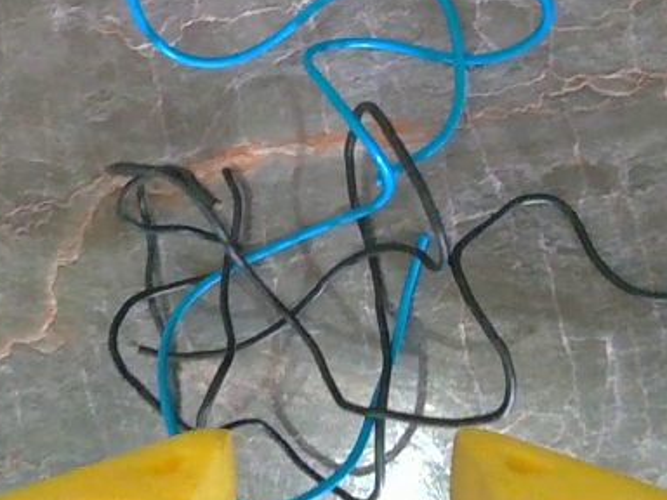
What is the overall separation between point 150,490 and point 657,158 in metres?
0.097

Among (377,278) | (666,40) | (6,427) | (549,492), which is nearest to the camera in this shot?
(549,492)

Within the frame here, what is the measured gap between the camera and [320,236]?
141mm

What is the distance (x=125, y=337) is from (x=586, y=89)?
114 mm

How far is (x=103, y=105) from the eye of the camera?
154mm

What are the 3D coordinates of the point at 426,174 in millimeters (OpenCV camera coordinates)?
(18, -15, 131)

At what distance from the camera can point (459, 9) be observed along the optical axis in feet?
0.408

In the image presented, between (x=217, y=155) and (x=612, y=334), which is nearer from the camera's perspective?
(x=612, y=334)

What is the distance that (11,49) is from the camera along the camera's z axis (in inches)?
6.33

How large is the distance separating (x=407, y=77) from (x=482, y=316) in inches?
1.90

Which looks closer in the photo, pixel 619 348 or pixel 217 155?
pixel 619 348

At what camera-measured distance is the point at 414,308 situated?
0.447 ft

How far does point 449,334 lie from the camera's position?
135 millimetres

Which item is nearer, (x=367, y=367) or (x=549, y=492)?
(x=549, y=492)

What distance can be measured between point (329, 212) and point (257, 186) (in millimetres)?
17

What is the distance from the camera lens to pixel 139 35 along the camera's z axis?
148mm

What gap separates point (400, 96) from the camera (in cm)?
13.1

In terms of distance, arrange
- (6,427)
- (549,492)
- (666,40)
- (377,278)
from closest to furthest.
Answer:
(549,492)
(666,40)
(377,278)
(6,427)

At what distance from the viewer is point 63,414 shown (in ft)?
0.562

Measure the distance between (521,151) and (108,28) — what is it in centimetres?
9.5

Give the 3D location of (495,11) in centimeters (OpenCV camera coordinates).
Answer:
(3.0, -4.4, 12.2)

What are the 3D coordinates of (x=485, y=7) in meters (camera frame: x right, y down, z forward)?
(0.028, -0.045, 0.123)

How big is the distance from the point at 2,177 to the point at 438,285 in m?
0.110
